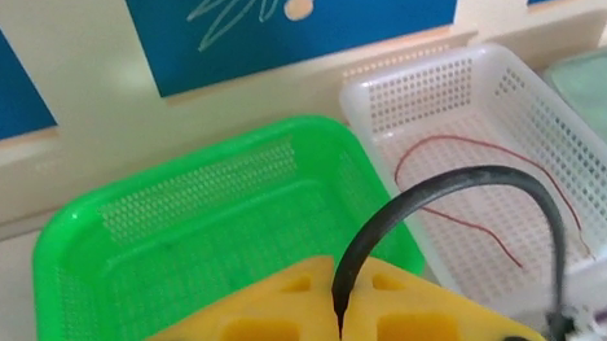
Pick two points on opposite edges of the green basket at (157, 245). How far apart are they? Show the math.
Physical size ~ 37.8 cm
Edge pixels: (38, 331), (355, 139)
Apparent size = sqrt((355 - 38)**2 + (331 - 139)**2) = 371 px
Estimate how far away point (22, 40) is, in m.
0.527
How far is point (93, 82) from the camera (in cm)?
59.1
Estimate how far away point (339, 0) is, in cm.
63.8
